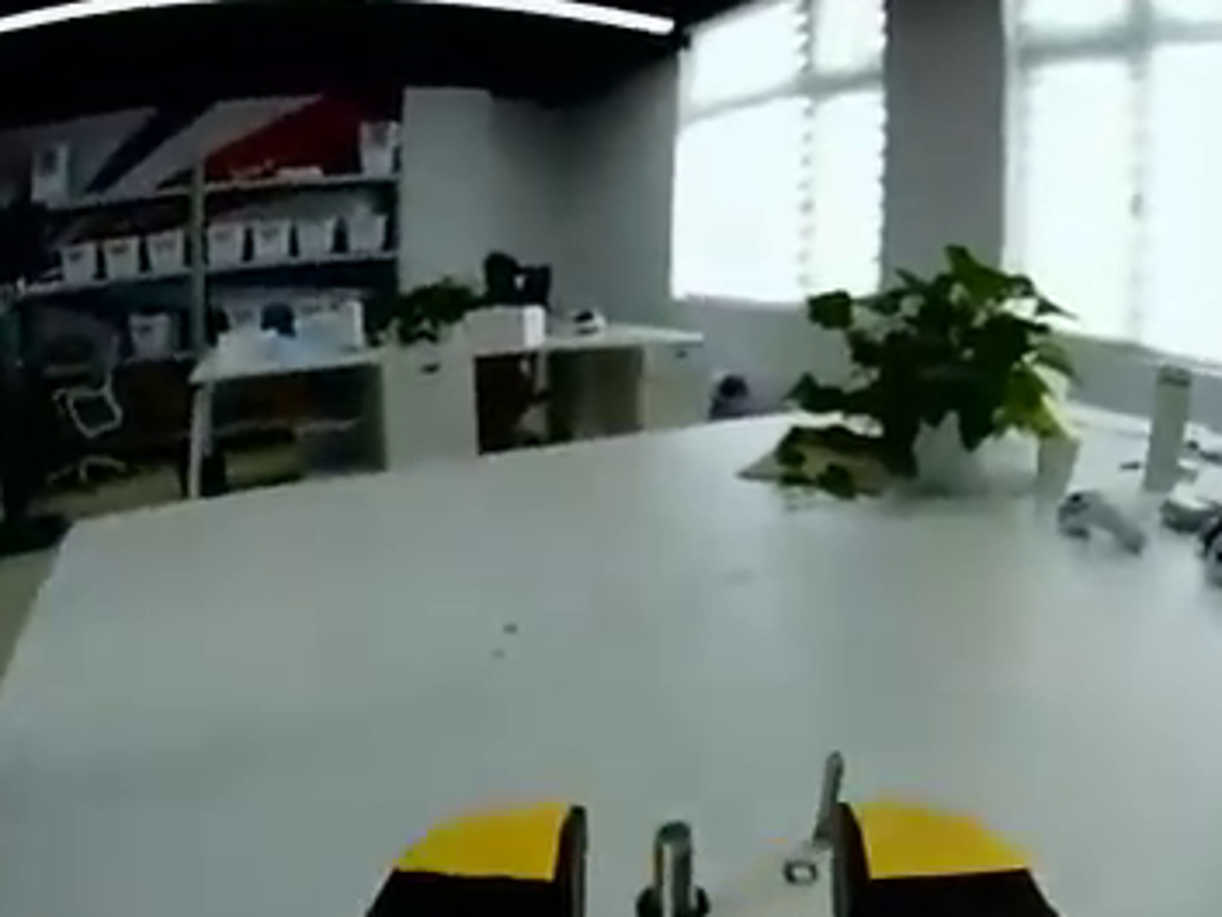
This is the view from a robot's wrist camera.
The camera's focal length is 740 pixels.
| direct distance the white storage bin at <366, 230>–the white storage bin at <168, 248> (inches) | 61 |
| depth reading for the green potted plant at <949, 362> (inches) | 38 |
